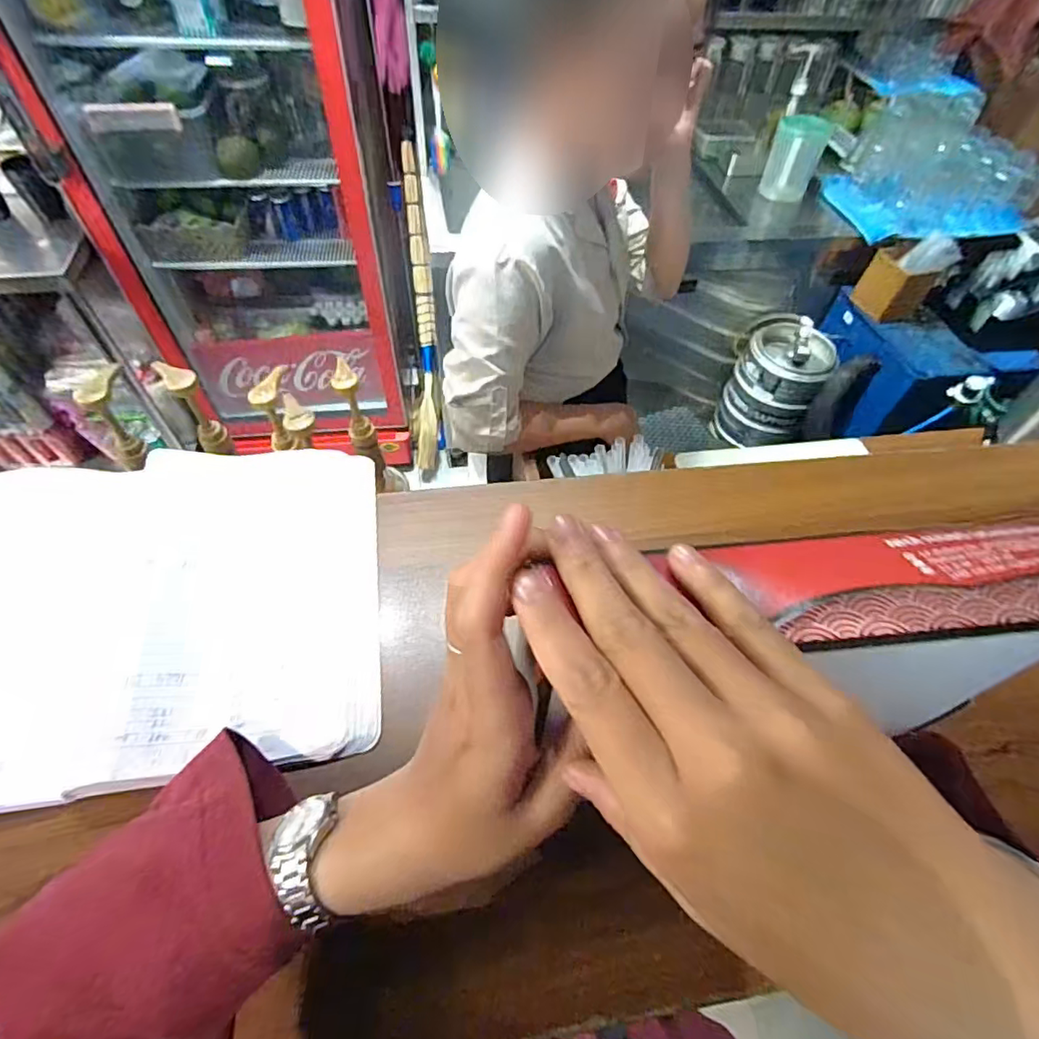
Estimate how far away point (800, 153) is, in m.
1.385
